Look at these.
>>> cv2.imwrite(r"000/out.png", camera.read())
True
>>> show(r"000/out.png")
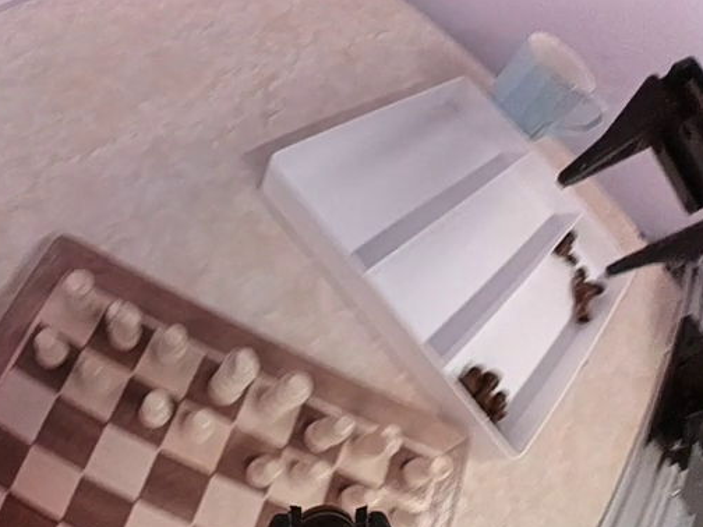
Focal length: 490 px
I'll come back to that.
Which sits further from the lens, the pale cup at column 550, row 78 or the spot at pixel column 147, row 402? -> The pale cup at column 550, row 78
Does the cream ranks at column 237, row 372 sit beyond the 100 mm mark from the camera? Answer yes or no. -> Yes
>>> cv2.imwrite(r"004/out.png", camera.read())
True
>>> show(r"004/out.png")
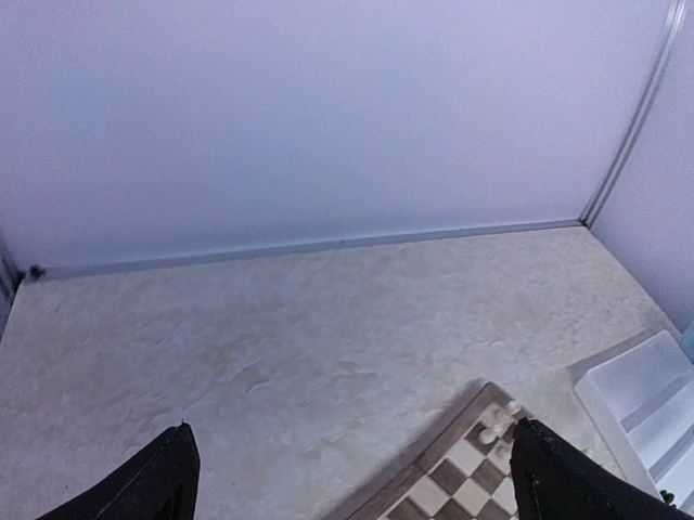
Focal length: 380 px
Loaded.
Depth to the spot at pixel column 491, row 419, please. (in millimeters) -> 364 mm
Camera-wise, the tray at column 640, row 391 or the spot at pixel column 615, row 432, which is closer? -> The spot at pixel column 615, row 432
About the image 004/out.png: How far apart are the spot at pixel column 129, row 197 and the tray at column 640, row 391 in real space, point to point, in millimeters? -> 781 mm
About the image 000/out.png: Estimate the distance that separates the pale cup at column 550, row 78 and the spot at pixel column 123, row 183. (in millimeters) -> 378 mm
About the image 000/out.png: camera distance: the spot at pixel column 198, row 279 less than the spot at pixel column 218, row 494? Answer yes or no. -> No
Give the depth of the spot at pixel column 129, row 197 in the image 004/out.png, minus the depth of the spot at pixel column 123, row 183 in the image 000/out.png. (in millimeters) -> 126 mm
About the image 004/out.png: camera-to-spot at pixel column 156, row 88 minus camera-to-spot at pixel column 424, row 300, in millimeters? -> -159 mm
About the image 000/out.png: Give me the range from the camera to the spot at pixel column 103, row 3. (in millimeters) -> 393 mm
